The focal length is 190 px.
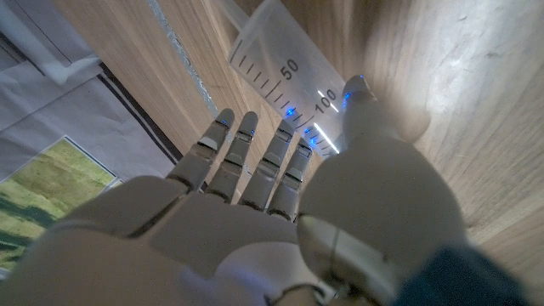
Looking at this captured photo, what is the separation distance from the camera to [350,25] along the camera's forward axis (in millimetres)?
129

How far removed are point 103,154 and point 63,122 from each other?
0.253 ft

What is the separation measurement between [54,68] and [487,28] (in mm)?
531

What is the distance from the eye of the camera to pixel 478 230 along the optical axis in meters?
0.206

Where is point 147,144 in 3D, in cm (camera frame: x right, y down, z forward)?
(-31.4, -3.6, 46.8)

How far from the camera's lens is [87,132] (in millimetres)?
363

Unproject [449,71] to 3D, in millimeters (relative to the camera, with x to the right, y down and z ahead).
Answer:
(111, -52, 121)

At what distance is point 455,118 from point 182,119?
39.3 cm

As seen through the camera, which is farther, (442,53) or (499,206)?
(499,206)

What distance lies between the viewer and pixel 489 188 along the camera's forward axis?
16.4 cm

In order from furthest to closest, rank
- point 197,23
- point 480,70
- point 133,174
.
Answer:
point 133,174 → point 197,23 → point 480,70

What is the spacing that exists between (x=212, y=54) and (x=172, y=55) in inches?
3.04

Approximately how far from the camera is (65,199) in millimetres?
348

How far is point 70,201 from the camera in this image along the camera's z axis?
13.94 inches

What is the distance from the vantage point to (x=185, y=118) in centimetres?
36.2

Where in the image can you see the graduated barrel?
(285,72)

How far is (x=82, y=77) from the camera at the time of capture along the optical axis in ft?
1.145

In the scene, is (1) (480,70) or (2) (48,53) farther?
(2) (48,53)
